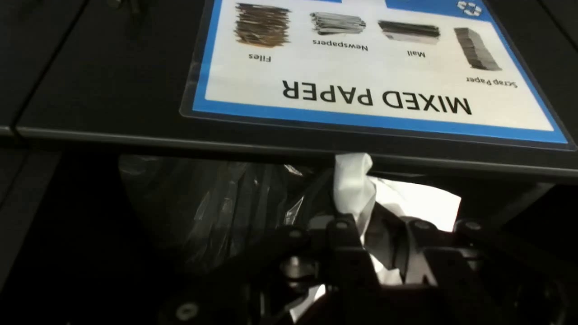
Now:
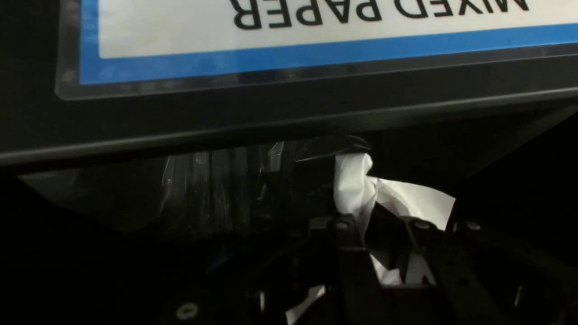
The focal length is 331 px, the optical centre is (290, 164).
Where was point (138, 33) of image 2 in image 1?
[228, 90]
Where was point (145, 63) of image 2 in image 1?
[228, 105]
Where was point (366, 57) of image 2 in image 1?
[360, 123]
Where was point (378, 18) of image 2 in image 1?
[371, 104]
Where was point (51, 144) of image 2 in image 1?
[170, 137]
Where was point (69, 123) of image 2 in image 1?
[182, 128]
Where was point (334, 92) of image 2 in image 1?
[337, 139]
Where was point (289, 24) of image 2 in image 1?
[315, 99]
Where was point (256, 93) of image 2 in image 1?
[289, 131]
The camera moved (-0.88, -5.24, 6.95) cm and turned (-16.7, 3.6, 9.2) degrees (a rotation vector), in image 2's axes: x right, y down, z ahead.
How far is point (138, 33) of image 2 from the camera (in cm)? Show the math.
Same point in image 1: (228, 90)
Lens distortion: small
With the camera's turn undone = (228, 90) rotated by (16.7, -3.6, -9.2) degrees = (177, -9)
Shift in y = -9 - 33 = -42 px
Pixels from centre = -9 - 164 = -173 px
Depth = (focal length × move down - pixels from centre × move ahead) / shift = (331 × (-5.24) - (-173) × 6.95) / (-42) = (-1734.44 - (-1202.35)) / (-42) = -532.09 / (-42) = 12.7 cm
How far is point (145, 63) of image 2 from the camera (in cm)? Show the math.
Same point in image 1: (228, 105)
Lens distortion: small
With the camera's turn undone = (228, 105) rotated by (16.7, -3.6, -9.2) degrees = (181, 10)
Shift in y = 10 - 63 = -53 px
Pixels from centre = 10 - 164 = -154 px
Depth = (focal length × move down - pixels from centre × move ahead) / shift = (331 × (-5.24) - (-154) × 6.95) / (-53) = (-1734.44 - (-1070.3)) / (-53) = -664.14 / (-53) = 12.5 cm
